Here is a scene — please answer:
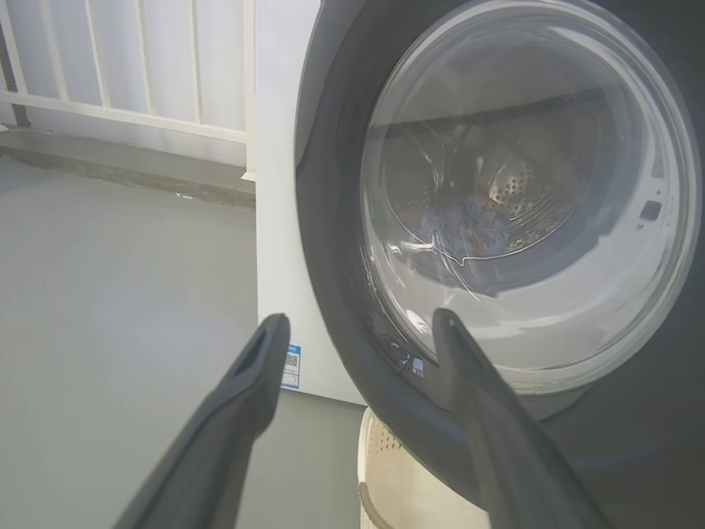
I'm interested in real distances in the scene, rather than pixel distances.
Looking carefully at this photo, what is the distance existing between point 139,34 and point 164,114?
23.7cm

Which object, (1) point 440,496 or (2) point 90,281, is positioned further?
(2) point 90,281

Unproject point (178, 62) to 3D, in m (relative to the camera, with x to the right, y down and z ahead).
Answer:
(-0.539, -0.628, 1.110)

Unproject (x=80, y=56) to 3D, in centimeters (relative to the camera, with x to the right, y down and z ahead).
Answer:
(-88.8, -68.1, 115.6)

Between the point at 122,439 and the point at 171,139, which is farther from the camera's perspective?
the point at 171,139

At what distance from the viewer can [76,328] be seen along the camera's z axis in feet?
2.544

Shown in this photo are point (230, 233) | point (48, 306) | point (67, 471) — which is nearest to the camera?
point (67, 471)

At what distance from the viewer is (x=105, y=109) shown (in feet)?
4.080

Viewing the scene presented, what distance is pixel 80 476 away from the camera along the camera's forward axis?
52.8 centimetres

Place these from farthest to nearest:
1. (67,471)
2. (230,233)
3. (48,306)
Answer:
(230,233), (48,306), (67,471)

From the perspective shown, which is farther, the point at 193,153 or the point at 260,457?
the point at 193,153

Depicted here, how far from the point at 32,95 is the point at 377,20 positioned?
154.3 cm

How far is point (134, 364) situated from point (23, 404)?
0.174m

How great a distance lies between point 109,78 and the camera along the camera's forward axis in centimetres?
118.1

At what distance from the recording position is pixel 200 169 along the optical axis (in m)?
1.293

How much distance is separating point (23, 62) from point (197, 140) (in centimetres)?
62.9

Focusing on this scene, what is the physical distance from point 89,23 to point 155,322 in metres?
0.994

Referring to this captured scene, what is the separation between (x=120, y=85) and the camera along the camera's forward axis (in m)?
1.187

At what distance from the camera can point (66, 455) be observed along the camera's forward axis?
551mm

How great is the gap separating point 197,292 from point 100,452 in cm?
41.4

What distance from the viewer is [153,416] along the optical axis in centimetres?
62.3

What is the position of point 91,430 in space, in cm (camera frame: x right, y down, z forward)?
(-41.9, 26.8, 58.8)

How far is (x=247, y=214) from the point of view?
1279mm
